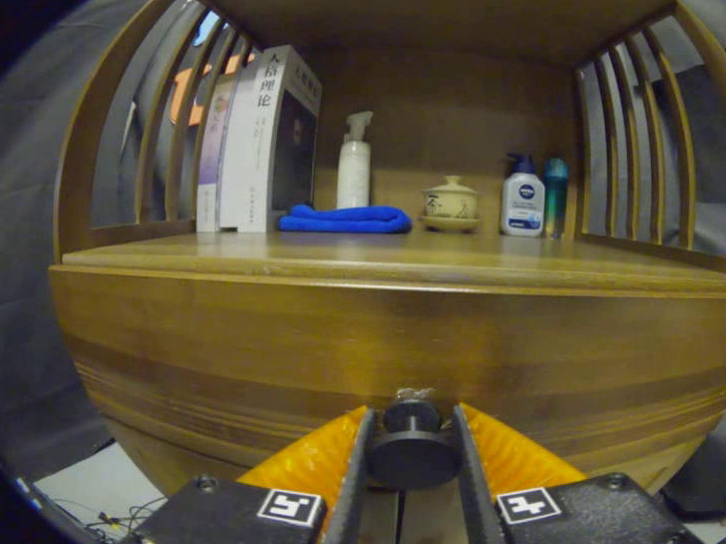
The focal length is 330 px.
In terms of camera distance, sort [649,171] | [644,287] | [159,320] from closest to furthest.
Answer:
[644,287], [159,320], [649,171]

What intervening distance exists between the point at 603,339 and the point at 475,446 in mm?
88

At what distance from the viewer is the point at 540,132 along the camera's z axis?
0.422 metres

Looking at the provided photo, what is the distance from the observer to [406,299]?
0.135 meters

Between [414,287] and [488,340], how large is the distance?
4.3 centimetres

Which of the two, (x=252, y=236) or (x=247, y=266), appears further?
(x=252, y=236)

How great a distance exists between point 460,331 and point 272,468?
0.099 metres

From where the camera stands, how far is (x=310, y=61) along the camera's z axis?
450mm

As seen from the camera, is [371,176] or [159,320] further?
[371,176]

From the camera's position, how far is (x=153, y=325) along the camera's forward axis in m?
0.157

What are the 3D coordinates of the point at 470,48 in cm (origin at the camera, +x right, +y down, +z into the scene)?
(15.5, -43.3, 40.1)

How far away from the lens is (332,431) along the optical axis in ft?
0.393

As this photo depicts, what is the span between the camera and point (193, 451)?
0.167 metres

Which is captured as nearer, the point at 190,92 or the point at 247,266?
the point at 247,266

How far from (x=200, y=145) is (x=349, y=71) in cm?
28.2

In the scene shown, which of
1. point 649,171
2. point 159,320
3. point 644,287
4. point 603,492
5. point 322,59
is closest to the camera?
point 603,492

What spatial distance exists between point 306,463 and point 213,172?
362mm

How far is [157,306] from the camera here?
155mm

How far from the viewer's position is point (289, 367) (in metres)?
0.148

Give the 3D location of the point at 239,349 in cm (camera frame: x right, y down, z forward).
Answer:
(-6.2, 4.2, 15.0)

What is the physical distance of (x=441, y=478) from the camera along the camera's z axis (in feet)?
0.327

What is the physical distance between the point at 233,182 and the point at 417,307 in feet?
0.982

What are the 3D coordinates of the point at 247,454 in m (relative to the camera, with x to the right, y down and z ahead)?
(-0.075, 0.121, 0.159)
